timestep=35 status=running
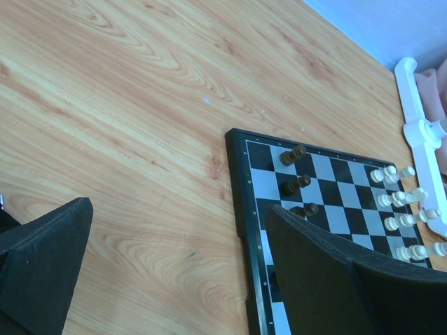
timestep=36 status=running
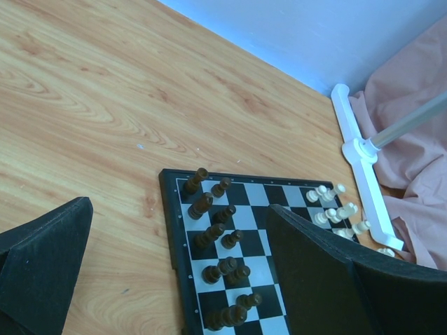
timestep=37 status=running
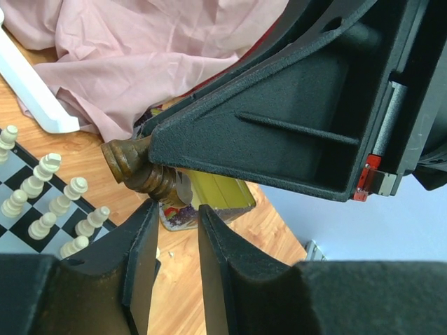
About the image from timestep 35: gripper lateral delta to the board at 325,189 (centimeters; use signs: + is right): +16.6
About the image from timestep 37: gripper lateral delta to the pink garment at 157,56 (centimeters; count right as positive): -3.4
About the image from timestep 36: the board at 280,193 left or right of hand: right
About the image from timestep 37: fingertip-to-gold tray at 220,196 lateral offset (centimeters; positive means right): +6.8
